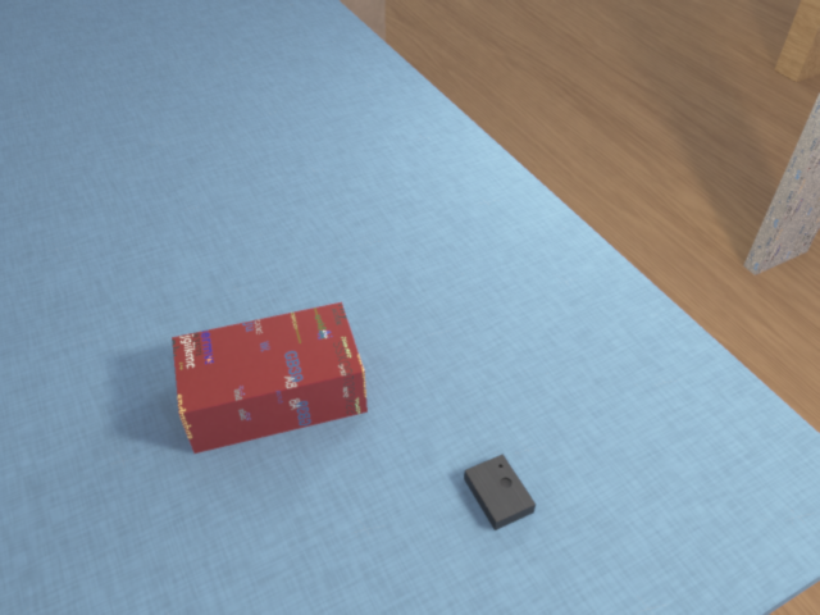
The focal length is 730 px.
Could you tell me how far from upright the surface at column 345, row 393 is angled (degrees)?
0°
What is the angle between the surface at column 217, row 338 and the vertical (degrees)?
90°
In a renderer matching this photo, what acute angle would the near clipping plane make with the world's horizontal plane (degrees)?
44°
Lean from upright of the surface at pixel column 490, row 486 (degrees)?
90°
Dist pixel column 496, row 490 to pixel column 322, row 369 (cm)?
21cm
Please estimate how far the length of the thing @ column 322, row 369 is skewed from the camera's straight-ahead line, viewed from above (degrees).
73°
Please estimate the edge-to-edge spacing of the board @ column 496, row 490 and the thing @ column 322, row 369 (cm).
13cm
